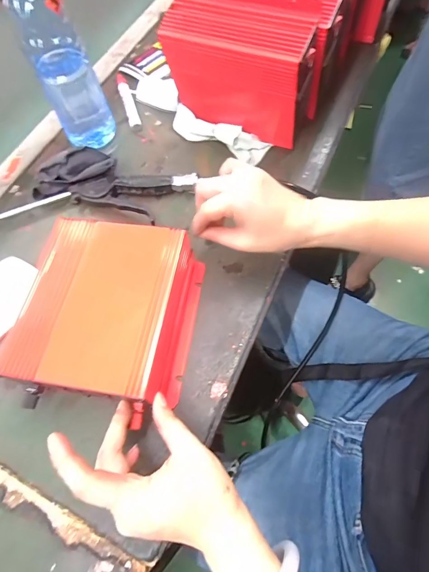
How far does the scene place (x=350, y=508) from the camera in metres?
0.358

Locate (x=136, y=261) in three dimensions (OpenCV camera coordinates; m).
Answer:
(-0.080, -0.025, 0.342)

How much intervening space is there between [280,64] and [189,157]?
16.9cm

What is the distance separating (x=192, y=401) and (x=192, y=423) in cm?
2.0

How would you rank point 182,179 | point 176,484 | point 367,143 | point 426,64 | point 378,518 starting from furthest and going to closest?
point 367,143 → point 426,64 → point 182,179 → point 378,518 → point 176,484

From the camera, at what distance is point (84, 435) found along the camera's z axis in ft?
1.049

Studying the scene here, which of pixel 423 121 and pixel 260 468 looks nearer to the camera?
pixel 260 468

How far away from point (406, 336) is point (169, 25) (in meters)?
0.500

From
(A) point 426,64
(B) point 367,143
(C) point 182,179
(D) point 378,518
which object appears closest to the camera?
(D) point 378,518

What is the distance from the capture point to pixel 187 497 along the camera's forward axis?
0.819ft

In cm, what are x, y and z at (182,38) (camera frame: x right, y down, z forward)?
(-3.5, -27.2, 36.9)

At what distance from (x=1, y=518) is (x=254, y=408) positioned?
0.783 m

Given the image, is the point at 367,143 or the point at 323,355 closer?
the point at 323,355

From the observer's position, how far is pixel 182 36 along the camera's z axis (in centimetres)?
36.8

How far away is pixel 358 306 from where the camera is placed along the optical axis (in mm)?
565

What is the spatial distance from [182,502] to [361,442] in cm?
21.6

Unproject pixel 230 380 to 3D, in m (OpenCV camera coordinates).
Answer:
(0.016, 0.096, 0.340)

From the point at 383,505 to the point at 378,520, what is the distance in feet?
0.048

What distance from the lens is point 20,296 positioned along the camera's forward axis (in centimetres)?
39.6

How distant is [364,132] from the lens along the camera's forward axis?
4.843 feet

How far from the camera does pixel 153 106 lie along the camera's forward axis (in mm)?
520

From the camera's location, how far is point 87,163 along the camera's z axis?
1.438 feet
